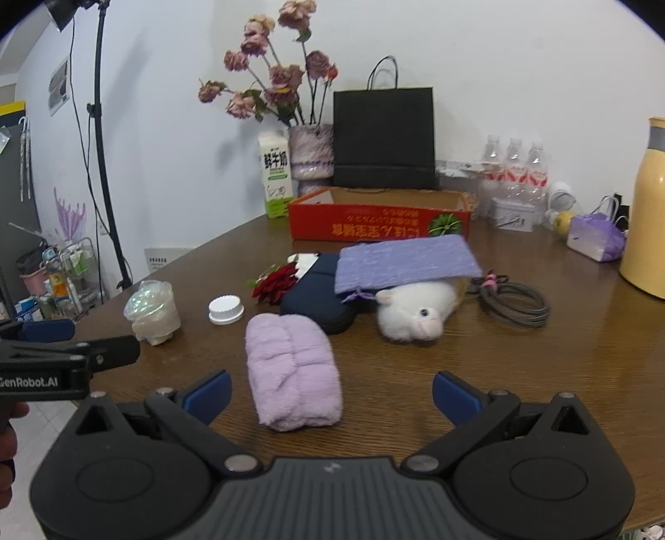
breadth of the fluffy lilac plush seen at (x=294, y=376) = 2.2 inches
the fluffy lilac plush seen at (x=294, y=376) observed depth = 7.4 inches
